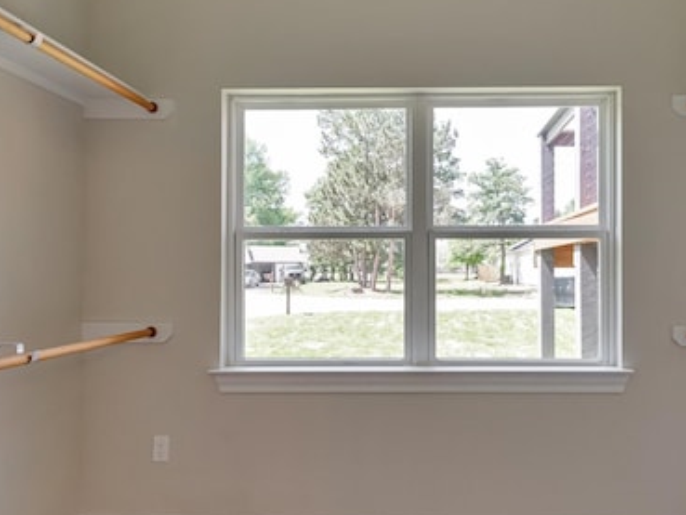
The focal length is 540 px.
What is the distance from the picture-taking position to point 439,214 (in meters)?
2.29

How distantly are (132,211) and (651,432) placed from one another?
2288mm

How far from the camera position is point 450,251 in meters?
2.29

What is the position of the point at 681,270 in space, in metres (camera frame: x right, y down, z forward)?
(1.36, 0.05, 2.02)

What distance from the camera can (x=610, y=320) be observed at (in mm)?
2145

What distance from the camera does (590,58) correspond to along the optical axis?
208 centimetres

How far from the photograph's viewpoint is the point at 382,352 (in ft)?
7.63

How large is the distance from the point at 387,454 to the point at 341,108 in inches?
57.9

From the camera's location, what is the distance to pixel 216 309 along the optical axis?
2.29 meters

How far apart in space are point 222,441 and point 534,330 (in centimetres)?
137

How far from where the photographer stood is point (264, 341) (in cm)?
239

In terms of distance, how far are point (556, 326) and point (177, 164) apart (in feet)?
5.66

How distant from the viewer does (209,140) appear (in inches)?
90.7

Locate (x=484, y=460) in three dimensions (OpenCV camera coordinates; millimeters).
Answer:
(576, 816, 2128)

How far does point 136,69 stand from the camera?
2.34m

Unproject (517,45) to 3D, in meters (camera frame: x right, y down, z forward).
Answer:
(0.72, -0.87, 2.12)

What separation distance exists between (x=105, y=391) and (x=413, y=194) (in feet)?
4.96

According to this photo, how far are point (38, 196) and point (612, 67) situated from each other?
227 centimetres
